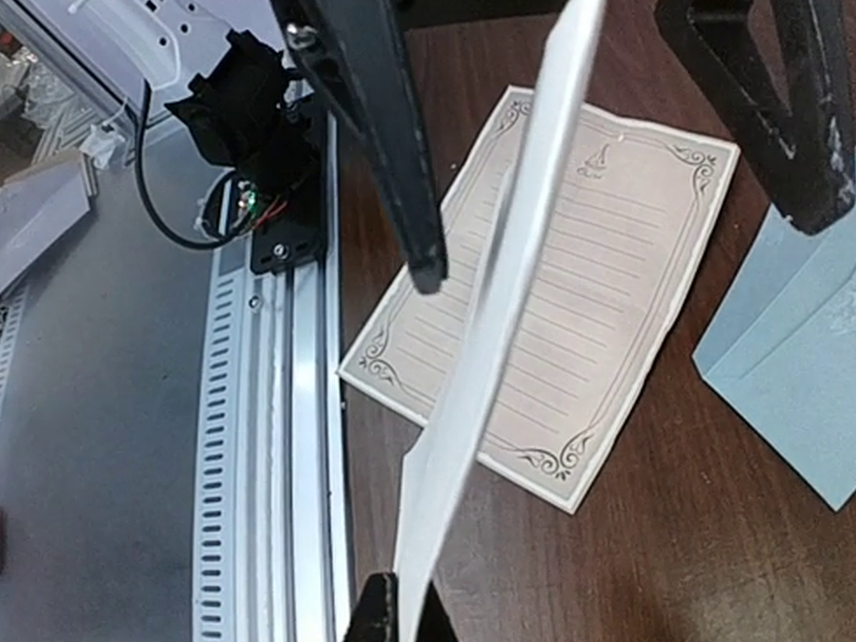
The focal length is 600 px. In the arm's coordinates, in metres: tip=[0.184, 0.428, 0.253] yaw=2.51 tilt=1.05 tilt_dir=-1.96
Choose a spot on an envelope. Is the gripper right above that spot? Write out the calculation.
Envelope: at (828, 362)
Where the gripper would land: (576, 607)
Error right in the image ~ 0.166 m
Error up in the image ~ 0.102 m
Image right, in the arm's axes = (cos(yaw), sin(yaw)) = (cos(2.51), sin(2.51)) = (-0.807, 0.590)
Image up, in the arm's axes = (-sin(yaw), cos(yaw)) = (-0.590, -0.807)
Move = error right * image right + error up * image up = 0.166 * (-0.807, 0.590) + 0.102 * (-0.590, -0.807) = (-0.194, 0.016) m
New position = tip + move = (0.184, 0.428) + (-0.194, 0.016) = (-0.010, 0.444) m
Length of the move = sqrt((-0.194)**2 + 0.016**2) = 0.195 m
Lined up (within 0.02 m)? 0.195 >= 0.02, so no
